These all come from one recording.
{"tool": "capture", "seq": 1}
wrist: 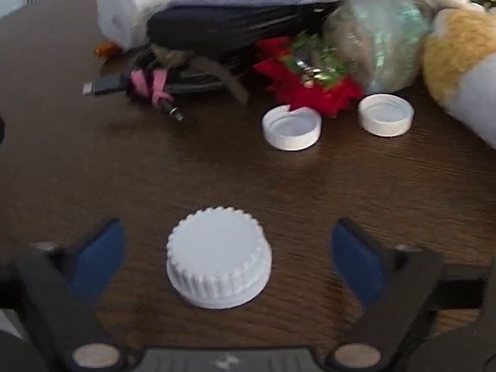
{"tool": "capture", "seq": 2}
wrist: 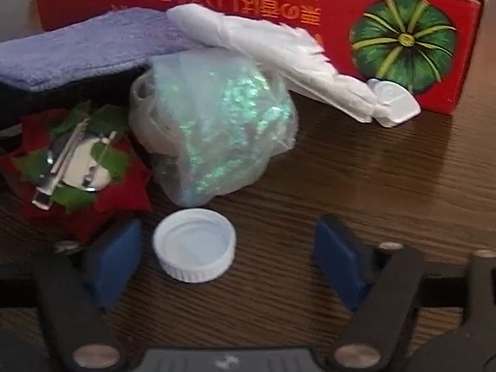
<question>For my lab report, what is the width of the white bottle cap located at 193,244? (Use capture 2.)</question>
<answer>0.031m</answer>
